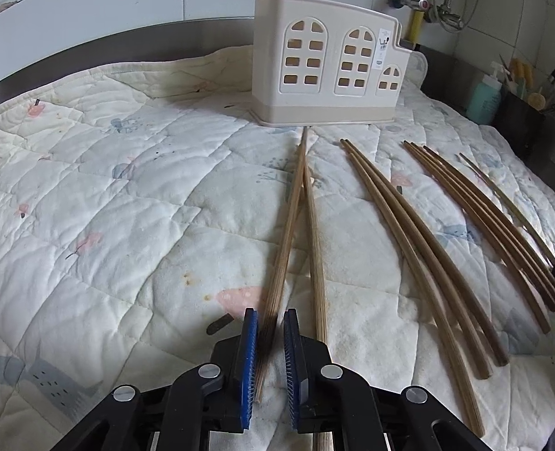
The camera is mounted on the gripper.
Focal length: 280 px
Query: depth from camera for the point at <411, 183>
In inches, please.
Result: 9.0 inches
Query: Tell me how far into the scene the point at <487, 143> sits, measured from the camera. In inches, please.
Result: 14.1 inches
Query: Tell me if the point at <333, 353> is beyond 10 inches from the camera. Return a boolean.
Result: False
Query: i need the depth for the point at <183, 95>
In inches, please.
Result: 13.1 inches
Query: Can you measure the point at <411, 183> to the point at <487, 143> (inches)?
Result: 11.3 inches
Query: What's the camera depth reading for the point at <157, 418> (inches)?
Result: 2.2 inches
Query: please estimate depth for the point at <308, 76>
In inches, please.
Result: 10.1 inches
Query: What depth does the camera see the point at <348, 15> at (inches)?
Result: 8.4 inches
